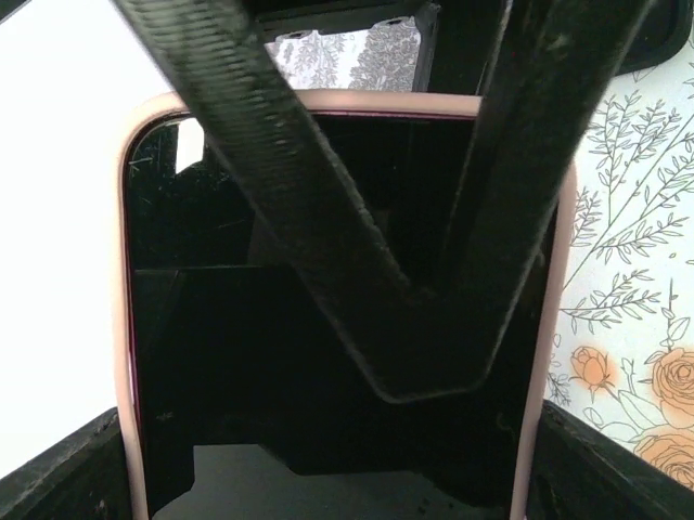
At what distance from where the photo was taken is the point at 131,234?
0.241 ft

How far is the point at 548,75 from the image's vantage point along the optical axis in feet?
0.165

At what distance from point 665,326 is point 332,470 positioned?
200 mm

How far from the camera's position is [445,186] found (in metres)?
0.081

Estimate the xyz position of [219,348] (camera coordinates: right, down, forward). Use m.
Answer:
(-0.022, 0.015, 0.080)

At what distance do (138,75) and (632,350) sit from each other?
469mm

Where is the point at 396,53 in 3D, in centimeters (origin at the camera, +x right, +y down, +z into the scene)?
(3.9, -16.5, 37.5)

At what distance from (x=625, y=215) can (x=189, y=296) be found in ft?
0.758

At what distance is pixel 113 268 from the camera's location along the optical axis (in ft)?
0.242

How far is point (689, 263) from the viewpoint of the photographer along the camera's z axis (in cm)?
21.6

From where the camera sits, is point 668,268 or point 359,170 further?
point 668,268

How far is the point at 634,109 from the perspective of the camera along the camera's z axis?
23.9 centimetres

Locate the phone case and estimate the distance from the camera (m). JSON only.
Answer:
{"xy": [124, 325], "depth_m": 0.076}

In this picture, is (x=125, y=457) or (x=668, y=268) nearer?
(x=125, y=457)

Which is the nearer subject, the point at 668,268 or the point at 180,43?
the point at 180,43

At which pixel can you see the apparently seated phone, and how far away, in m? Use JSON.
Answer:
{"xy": [207, 358], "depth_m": 0.080}

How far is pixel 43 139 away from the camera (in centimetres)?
40.8

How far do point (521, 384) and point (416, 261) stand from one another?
28mm

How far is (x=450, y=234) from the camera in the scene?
62 millimetres
